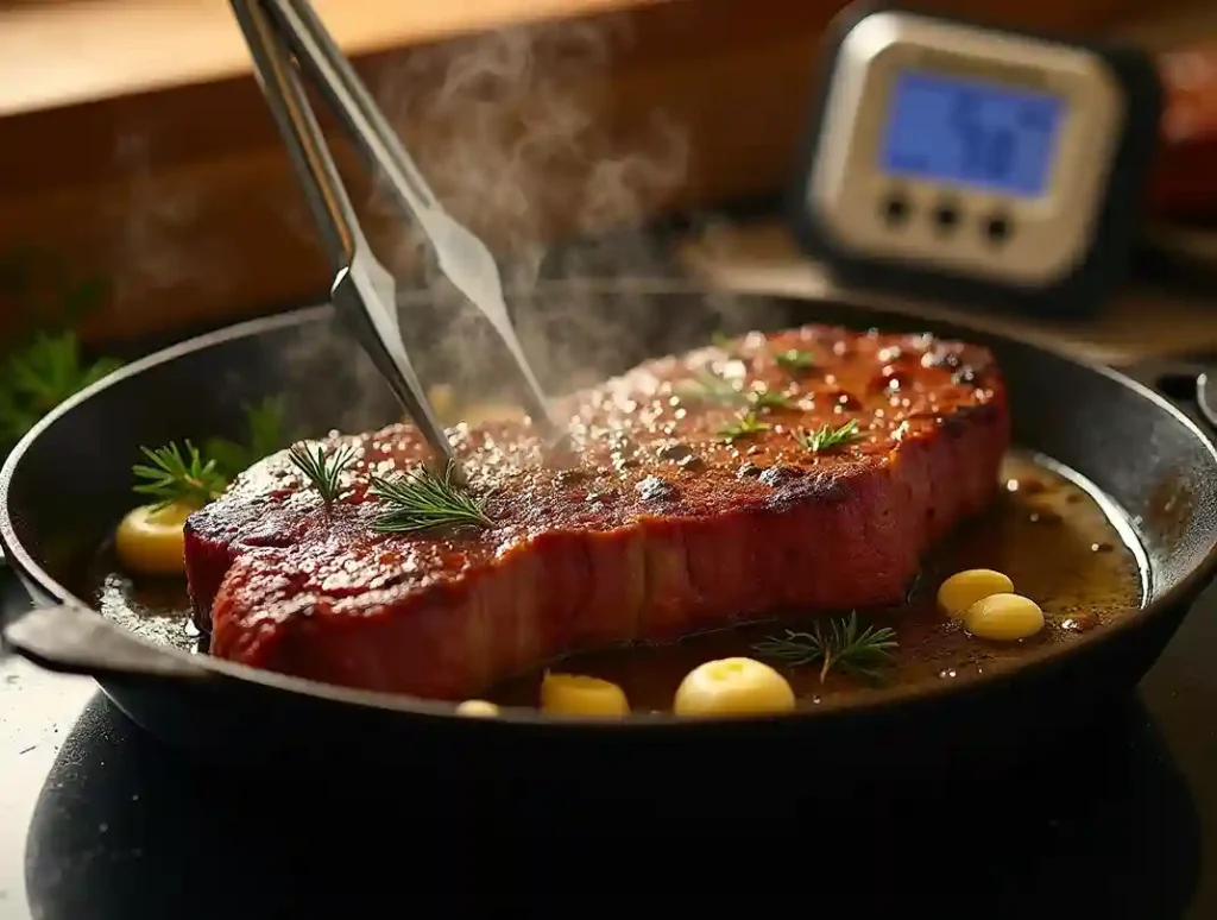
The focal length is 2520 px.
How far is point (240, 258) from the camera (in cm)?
84.5
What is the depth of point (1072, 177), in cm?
83.0
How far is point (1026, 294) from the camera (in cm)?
84.8
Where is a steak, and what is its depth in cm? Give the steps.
Pixel: (612, 515)
Edges: (199, 612), (1008, 423)
Span in pixels = sqrt((1008 - 199)^2 + (612 - 423)^2) = 831 px
True span: about 20.0 cm
Depth = focal length * true span / span in pixels = 2520 * 20.0 / 831 = 60.6 cm
